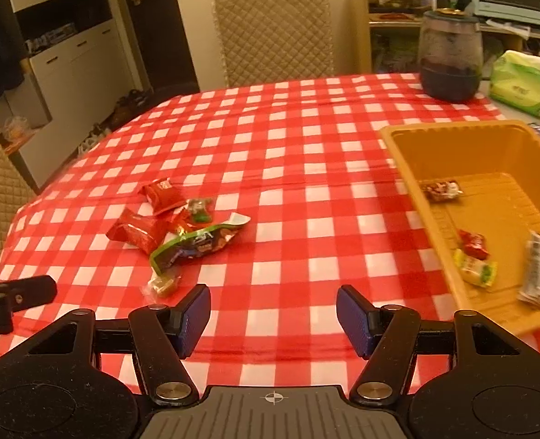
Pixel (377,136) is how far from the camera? Somewhere near 48.3 centimetres.
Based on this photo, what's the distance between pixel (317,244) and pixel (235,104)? My estimate is 42.1 centimetres.
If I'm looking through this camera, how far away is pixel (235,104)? Maybe 65.9 centimetres.
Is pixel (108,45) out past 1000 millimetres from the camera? yes
